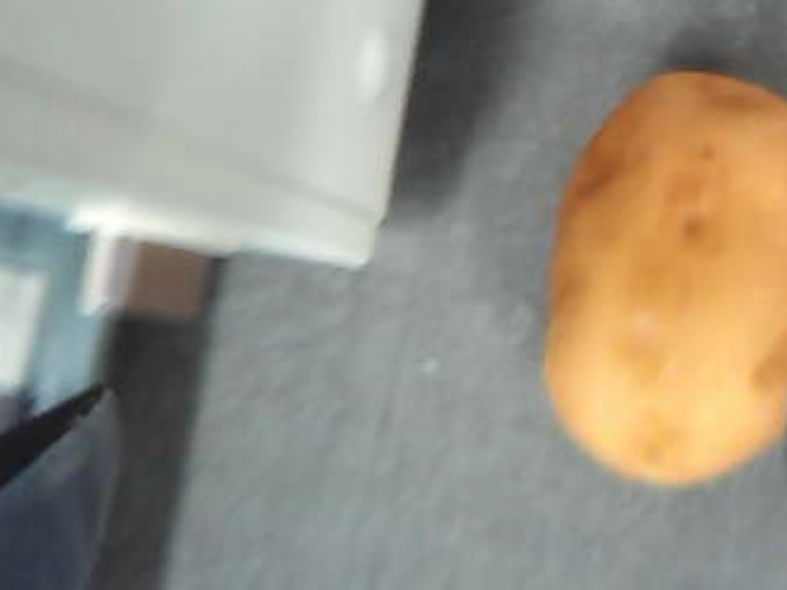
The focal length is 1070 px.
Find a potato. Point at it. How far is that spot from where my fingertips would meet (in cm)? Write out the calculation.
Where the fingertips would meet: pixel (468, 413), depth: about 13.4 cm
Potato: pixel (693, 278), depth: about 22.6 cm
Ahead = object depth - fingertip depth = 22.6 - 13.4 = 9.2 cm
Right of the fingertips: about 4.8 cm
Down from the fingertips: about -1.1 cm
Distance = sqrt(ahead^2 + right^2 + down^2) = sqrt(9.2^2 + 4.8^2 + (-1.1)^2) = 10.4 cm
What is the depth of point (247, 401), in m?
0.306
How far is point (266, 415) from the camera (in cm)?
30.4
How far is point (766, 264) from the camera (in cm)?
22.5
